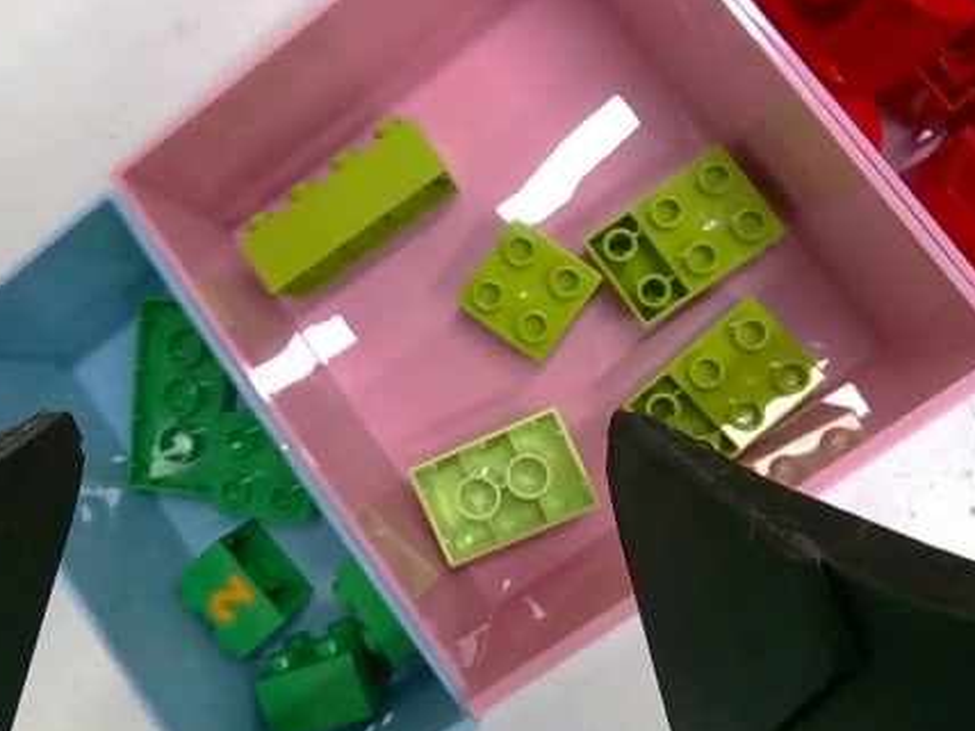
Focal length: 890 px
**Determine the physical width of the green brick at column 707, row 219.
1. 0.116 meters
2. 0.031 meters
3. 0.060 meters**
2

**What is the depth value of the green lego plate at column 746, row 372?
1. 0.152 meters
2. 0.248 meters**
2

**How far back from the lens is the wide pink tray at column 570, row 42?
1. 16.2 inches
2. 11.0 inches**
2

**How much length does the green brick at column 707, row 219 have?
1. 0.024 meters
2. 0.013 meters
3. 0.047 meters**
3

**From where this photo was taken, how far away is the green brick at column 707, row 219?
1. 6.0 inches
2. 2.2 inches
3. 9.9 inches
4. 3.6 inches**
3

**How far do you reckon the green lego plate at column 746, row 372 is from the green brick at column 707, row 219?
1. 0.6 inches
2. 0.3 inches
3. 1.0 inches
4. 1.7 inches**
4

